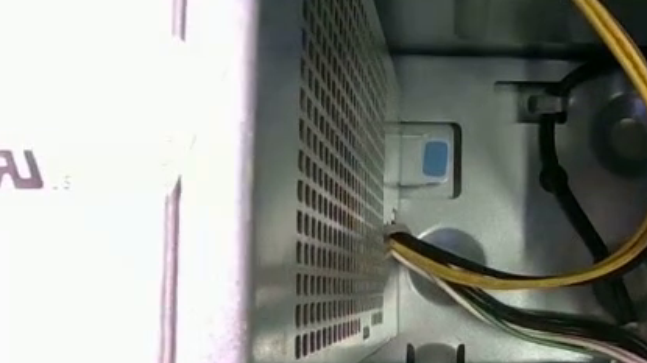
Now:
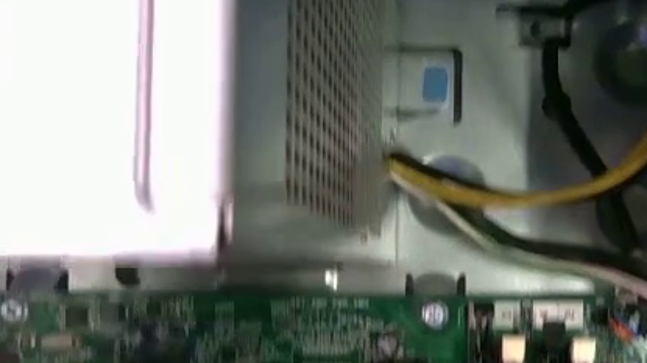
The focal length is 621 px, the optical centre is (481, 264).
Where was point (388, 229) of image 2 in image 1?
[390, 300]
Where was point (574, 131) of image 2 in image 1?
[570, 204]
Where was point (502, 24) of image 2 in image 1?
[500, 99]
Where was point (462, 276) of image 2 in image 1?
[461, 346]
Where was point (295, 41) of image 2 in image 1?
[304, 207]
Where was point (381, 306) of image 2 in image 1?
out of view
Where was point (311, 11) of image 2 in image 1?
[318, 165]
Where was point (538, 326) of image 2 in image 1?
out of view
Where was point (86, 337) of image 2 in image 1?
out of view
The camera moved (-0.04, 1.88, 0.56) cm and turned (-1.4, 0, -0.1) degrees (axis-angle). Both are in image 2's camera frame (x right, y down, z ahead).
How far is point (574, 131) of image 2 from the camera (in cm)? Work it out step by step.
Match in image 1: (570, 204)
Lens distortion: small
With the camera's turn undone = (570, 204) rotated by (1.4, 0, 0.1) degrees = (570, 189)
Disparity in y = 189 - 131 = 58 px
Pixels from centre = 189 - 264 = -75 px
Depth = (focal length × move down - pixels from centre × move ahead) / disparity = (621 × 1.88 - (-75) × 0.56) / 58 = (1167.48 - (-42)) / 58 = 1209.48 / 58 = 20.9 cm
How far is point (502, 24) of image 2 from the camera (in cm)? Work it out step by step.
Match in image 1: (500, 99)
Lens distortion: small
With the camera's turn undone = (500, 99) rotated by (1.4, 0, 0.1) degrees = (500, 83)
Disparity in y = 83 - 24 = 59 px
Pixels from centre = 83 - 264 = -181 px
Depth = (focal length × move down - pixels from centre × move ahead) / disparity = (621 × 1.88 - (-181) × 0.56) / 59 = (1167.48 - (-101.36)) / 59 = 1268.84 / 59 = 21.5 cm
